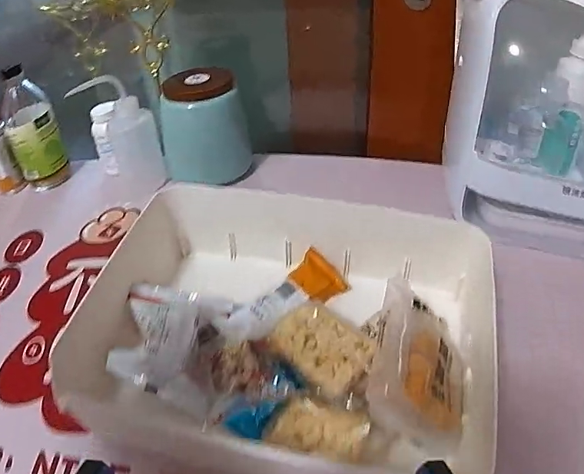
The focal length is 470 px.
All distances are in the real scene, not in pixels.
Query: How far is pixel (447,367) away from pixel (502,195)? Tell me briefly.
Result: 0.211m
Query: Along the optical axis, what's the offset from pixel (368,459) to pixel (556,226)? Tell me briefly.
Result: 0.159m.
Query: Depth estimate for pixel (130,247), please. Tell me briefly.
Result: About 0.400m from the camera.
